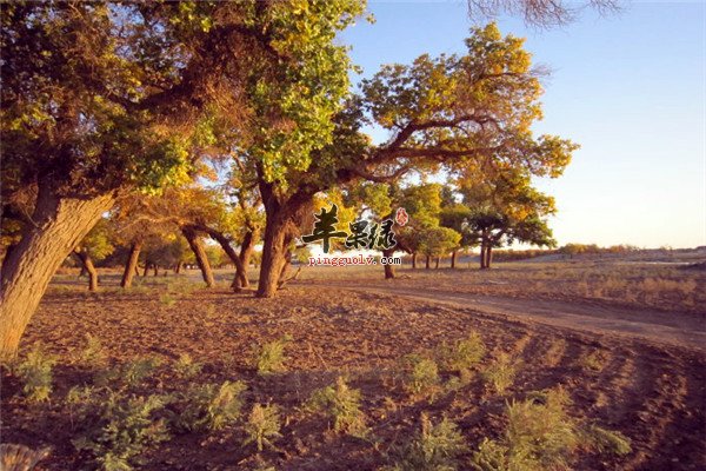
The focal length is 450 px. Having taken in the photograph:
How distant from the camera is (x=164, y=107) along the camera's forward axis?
6414 millimetres

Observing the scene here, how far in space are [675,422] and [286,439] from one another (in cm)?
350

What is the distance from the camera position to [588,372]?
18.0 feet

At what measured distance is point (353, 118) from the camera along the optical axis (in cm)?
1069

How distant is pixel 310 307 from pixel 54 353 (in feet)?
18.2

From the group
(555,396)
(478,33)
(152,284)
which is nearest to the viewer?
(555,396)

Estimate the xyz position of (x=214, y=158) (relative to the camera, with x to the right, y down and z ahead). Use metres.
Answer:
(-3.54, -1.98, 11.65)

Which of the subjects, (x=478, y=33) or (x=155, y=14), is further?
(x=478, y=33)

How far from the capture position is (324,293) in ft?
49.6

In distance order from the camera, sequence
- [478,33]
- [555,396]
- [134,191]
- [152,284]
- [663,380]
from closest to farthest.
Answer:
[555,396]
[663,380]
[134,191]
[478,33]
[152,284]

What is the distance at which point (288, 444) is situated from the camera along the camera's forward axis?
11.7ft

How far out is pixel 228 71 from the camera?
645 centimetres

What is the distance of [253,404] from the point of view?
4.25m

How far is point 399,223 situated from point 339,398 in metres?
21.5

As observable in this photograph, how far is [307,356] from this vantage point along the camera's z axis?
6.01m

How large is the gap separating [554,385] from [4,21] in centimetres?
784

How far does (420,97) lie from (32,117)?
22.8 ft

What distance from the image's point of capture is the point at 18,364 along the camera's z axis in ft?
16.6

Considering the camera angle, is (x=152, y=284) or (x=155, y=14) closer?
(x=155, y=14)

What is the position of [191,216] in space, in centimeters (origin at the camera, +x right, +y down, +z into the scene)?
(-536, -64, 1507)

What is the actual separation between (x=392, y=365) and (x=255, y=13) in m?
4.74

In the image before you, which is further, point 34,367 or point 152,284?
point 152,284

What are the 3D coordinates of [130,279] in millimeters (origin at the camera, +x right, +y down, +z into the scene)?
(-10478, 2074, 21359)
